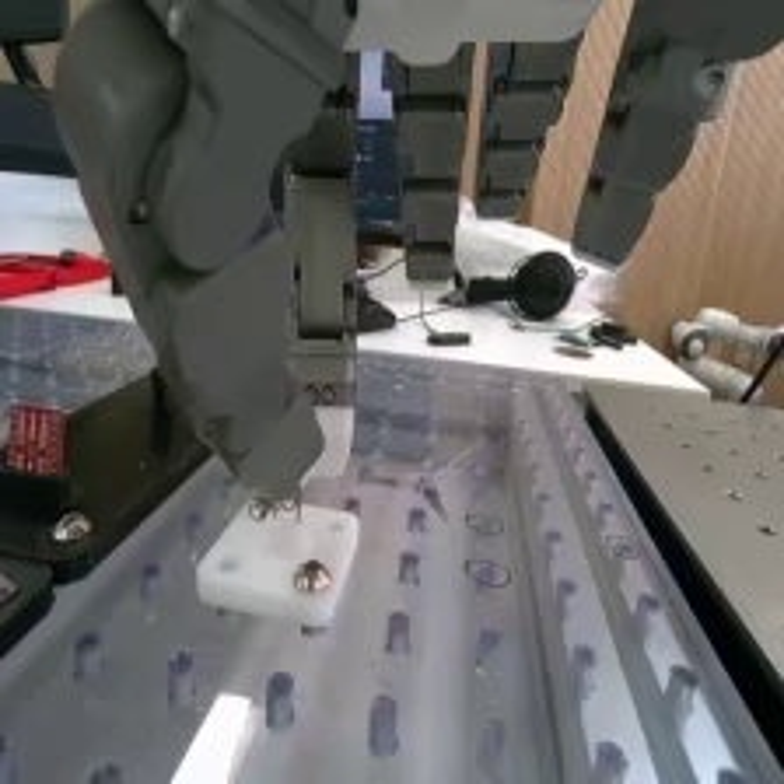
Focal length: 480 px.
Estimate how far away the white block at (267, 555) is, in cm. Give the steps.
Actual size ≈ 4.0 cm
Endpoints: (213, 544), (347, 573)
Size in pixels = √((347 - 213)² + (573 - 544)²) = 137 px
Depth = focal length · actual size / size in pixels = 480 · 4.0 / 137 = 14.0 cm
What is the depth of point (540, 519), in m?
0.18
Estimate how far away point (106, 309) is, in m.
0.72
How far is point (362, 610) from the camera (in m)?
0.13
